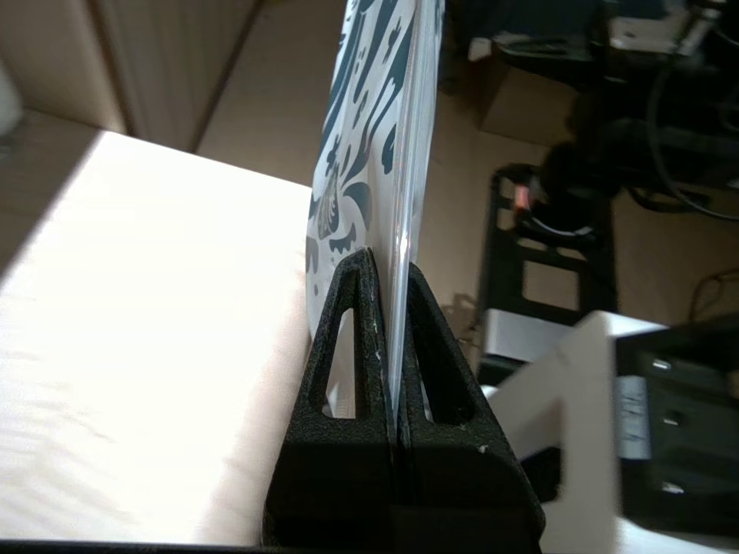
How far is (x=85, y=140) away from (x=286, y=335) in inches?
9.05

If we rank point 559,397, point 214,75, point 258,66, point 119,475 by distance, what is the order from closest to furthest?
point 119,475 → point 559,397 → point 214,75 → point 258,66

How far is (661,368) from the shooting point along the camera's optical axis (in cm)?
25.3

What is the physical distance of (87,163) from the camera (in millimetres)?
373

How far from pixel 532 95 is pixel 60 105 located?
1.36 metres

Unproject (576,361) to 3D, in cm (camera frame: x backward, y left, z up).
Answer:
(-30.6, -12.3, -5.0)

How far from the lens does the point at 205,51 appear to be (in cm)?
114.9

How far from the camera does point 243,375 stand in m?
0.32

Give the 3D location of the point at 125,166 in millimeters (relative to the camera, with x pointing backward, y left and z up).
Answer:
(-378, 191, 87)

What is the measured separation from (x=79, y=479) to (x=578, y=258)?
0.54 m

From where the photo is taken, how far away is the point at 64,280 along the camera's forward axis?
1.058ft

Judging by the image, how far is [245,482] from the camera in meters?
0.29

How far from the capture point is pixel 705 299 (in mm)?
1457

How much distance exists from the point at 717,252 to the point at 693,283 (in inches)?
6.79

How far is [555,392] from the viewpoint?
32.4 centimetres

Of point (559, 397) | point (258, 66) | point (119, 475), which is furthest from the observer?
point (258, 66)

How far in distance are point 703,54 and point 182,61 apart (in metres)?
0.91

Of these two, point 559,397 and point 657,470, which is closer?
point 657,470

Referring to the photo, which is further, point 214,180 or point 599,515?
point 214,180

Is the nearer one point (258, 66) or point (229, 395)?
point (229, 395)

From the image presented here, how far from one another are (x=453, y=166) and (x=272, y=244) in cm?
124.7

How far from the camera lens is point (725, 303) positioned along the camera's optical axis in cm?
146.3

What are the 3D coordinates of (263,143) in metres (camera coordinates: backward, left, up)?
(-1.405, 0.303, 0.378)
